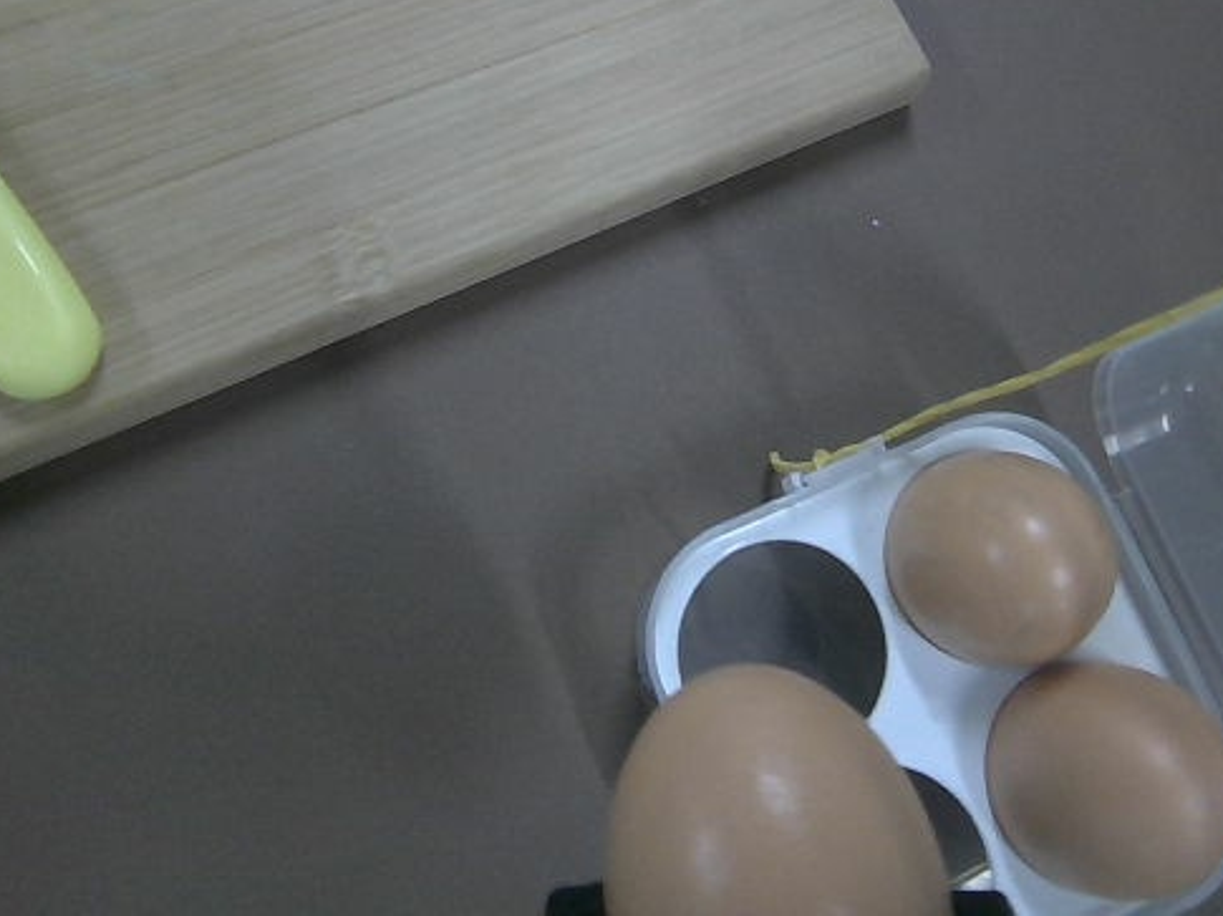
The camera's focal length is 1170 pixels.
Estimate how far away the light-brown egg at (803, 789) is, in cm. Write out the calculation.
Actual size ≈ 3.8 cm
Endpoints: (616, 789), (914, 789)
Size in the image = 914 - 616 = 298 px
Depth = focal length × actual size / size in the image = 1170 × 3.8 / 298 = 14.9 cm
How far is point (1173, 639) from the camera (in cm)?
24.0
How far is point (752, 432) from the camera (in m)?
0.271
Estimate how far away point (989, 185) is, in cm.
30.0
